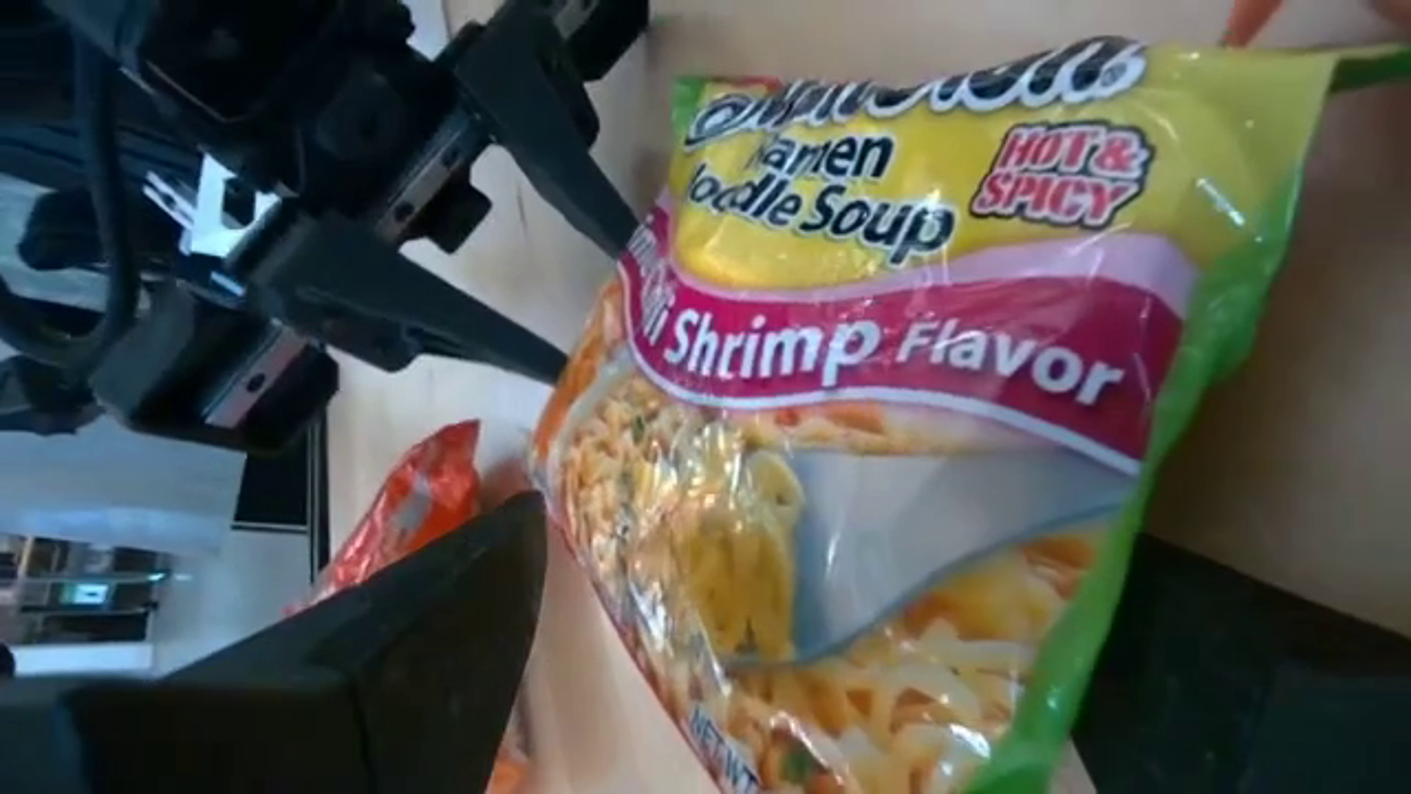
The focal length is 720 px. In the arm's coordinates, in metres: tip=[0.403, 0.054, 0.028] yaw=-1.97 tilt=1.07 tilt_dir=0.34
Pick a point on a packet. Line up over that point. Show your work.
Packet: at (428, 499)
Where the gripper would land: (875, 536)
Offset right in the picture ≈ -0.140 m
Offset up in the picture ≈ 0.025 m
Picture right, in the arm's axes = (cos(yaw), sin(yaw)) = (cos(-1.97), sin(-1.97)) = (-0.389, -0.921)
Picture up, in the arm's axes = (-sin(yaw), cos(yaw)) = (0.921, -0.389)
Move = offset right × picture right + offset up × picture up = -0.140 × (-0.389, -0.921) + 0.025 × (0.921, -0.389) = (0.077, 0.119) m
Target = tip + move = (0.403, 0.054) + (0.077, 0.119) = (0.480, 0.173) m
Length of the move = √(0.077² + 0.119²) = 0.142 m
Lined up before the move (within 0.02 m)? 0.142 ≥ 0.02, so no
